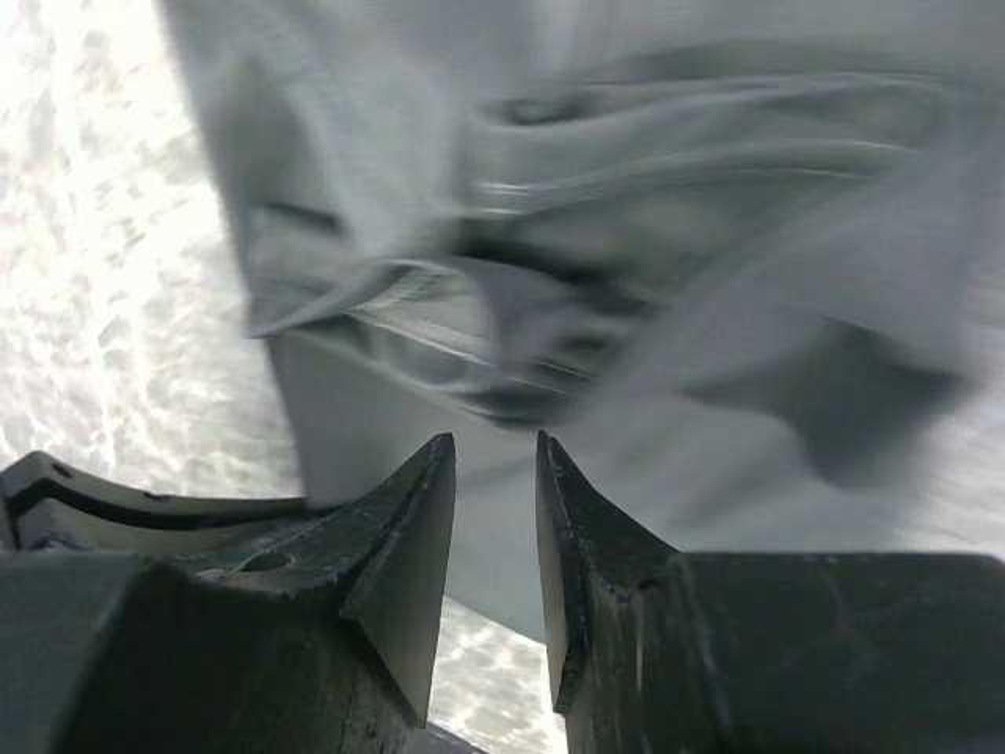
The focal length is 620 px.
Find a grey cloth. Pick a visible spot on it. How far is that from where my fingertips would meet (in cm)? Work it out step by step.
Where the fingertips would meet: at (492, 450), depth ≈ 14.9 cm
Grey cloth: at (647, 228), depth ≈ 15.7 cm
Ahead = object depth − fingertip depth = 15.7 − 14.9 = 0.8 cm
Right of the fingertips ≈ 3.9 cm
Down from the fingertips ≈ -5.6 cm
Total distance = √(ahead² + right² + down²) = √(0.8² + 3.9² + (-5.6)²) = 6.9 cm
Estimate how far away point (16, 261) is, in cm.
28.7
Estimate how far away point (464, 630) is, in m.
0.291
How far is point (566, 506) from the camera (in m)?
0.097
